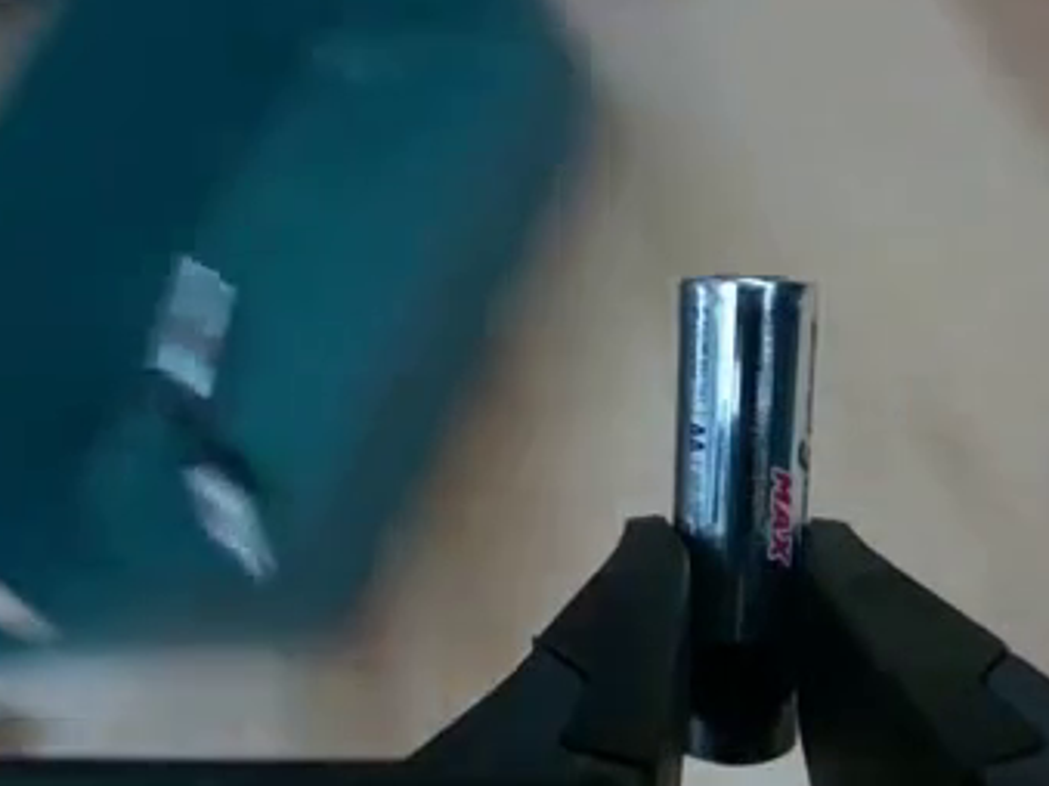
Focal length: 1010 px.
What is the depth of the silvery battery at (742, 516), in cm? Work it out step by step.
Actual size ≈ 4.7 cm
Opposite edges: (737, 763), (747, 277)
Apparent size = √((747 − 737)² + (763 − 277)²) = 486 px
Distance from the camera = focal length × actual size / apparent size = 1010 × 4.7 / 486 = 9.8 cm
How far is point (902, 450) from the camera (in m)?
0.205
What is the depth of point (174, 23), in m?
0.291
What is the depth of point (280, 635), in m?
0.224
